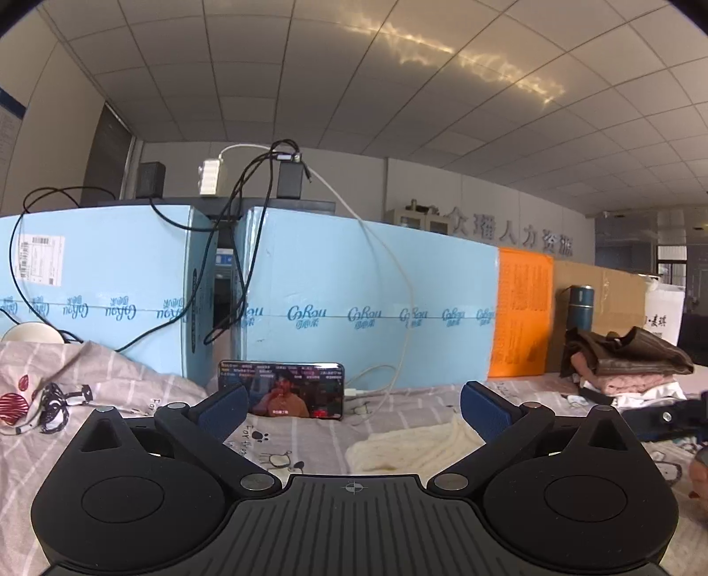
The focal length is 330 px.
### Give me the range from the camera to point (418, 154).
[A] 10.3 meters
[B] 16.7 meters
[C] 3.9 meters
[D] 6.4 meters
C

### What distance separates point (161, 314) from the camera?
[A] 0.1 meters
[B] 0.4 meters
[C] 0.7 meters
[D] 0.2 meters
B

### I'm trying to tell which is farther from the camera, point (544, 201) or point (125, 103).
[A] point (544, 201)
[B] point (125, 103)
A

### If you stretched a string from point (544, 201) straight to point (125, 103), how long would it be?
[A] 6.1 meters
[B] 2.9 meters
A

